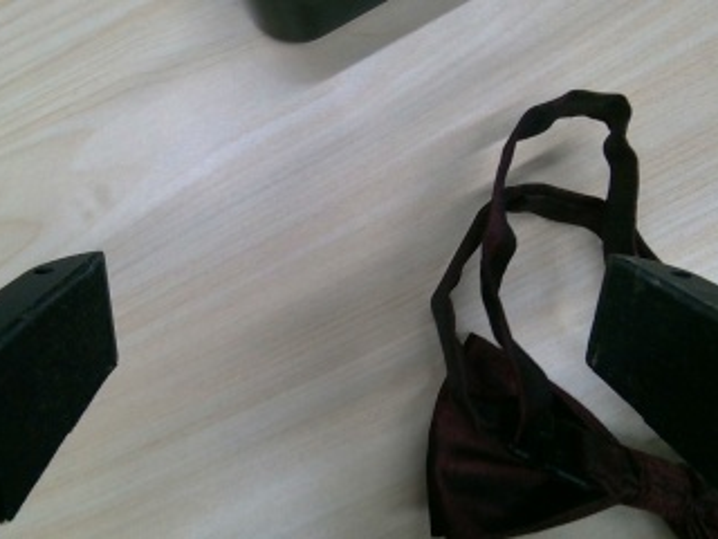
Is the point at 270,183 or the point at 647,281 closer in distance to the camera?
the point at 647,281

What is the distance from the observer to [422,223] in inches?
6.27

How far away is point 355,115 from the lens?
0.529 feet

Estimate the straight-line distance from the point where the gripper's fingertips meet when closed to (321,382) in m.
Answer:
0.054

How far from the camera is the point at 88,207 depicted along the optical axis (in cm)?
15.9

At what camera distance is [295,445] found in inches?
6.08

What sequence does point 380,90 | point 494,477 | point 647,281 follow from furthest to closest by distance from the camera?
point 380,90, point 494,477, point 647,281

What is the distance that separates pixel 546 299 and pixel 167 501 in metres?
0.138

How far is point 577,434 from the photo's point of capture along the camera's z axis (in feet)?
0.491

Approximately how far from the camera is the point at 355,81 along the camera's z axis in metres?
0.162

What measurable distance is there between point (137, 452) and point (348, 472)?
0.228 ft

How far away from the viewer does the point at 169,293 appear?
15.7 cm

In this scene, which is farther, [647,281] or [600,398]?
[600,398]

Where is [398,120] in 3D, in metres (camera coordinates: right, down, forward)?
(0.013, -0.049, 0.161)

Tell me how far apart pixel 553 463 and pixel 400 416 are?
44mm

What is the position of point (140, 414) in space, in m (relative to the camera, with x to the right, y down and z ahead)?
(-0.072, 0.048, 0.155)

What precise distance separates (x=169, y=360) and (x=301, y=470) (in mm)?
56

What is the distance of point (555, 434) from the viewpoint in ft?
0.488

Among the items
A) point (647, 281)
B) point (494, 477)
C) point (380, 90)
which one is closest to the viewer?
point (647, 281)

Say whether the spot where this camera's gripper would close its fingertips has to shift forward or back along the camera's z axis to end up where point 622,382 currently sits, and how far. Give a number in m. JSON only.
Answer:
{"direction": "back", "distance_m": 0.021}

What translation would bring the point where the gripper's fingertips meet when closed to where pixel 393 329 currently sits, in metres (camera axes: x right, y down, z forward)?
(0.010, 0.013, 0.044)

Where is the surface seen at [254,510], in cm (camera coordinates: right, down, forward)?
(-3.4, 7.7, 15.3)

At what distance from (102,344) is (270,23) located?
118mm

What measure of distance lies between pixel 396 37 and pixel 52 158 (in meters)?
0.125

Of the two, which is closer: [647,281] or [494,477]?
[647,281]

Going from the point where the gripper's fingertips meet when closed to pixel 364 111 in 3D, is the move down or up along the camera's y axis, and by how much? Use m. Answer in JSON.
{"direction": "up", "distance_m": 0.059}

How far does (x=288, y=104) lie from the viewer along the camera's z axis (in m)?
0.161
